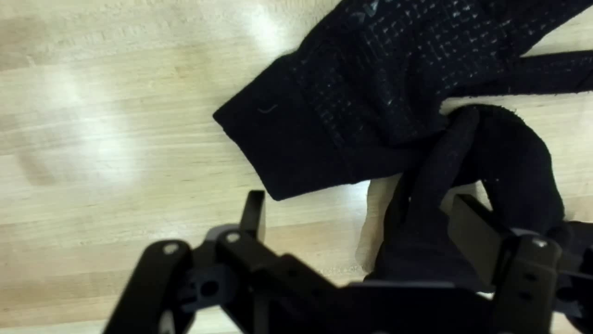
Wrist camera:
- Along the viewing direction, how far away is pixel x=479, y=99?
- Somewhere near 200 millimeters.
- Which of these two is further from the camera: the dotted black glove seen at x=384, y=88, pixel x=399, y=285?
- The dotted black glove seen at x=384, y=88 is more distant.
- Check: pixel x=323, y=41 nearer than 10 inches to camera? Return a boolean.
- true
